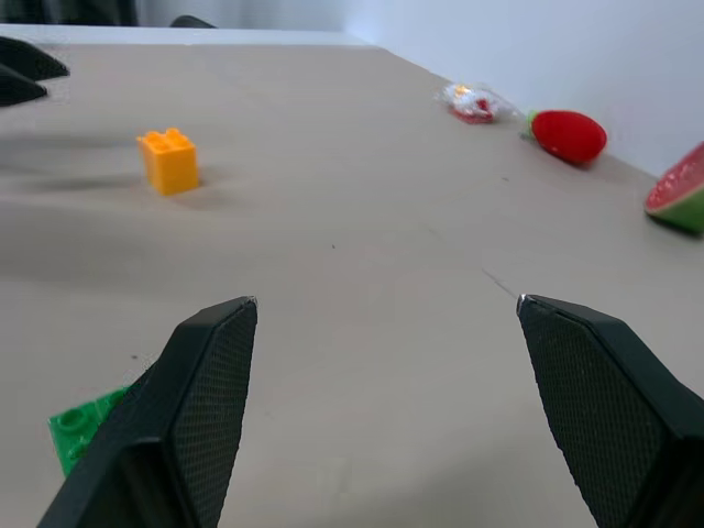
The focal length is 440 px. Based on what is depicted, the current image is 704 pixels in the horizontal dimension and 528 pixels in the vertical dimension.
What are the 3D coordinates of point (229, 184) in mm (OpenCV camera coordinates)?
(-99, -67, 368)

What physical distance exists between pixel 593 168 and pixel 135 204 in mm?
530

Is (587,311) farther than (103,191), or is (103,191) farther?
(103,191)

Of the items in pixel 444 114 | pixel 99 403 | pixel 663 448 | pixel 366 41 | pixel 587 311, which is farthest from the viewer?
pixel 366 41

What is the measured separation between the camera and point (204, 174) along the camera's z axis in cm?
37.4

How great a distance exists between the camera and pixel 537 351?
9.2cm

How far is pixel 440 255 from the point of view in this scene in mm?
338

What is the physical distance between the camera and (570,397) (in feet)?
0.257

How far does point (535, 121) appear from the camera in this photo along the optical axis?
0.575 metres

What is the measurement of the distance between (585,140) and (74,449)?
1.964ft

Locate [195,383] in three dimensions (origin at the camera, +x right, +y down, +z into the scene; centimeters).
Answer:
(-2.2, 1.8, 6.4)

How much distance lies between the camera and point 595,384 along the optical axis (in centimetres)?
7.1

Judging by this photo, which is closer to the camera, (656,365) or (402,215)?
(656,365)

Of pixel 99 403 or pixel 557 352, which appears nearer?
pixel 557 352

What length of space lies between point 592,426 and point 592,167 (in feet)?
1.884

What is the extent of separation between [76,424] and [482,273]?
269mm

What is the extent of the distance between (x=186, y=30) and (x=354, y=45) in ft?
1.056

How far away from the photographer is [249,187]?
14.54 inches

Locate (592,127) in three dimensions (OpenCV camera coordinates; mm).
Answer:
(309, -171, 544)

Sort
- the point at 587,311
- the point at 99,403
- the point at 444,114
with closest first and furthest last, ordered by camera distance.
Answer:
1. the point at 587,311
2. the point at 99,403
3. the point at 444,114

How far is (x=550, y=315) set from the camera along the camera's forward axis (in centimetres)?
8.5

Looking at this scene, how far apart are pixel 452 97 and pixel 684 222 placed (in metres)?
0.343

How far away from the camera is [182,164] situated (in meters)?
0.334
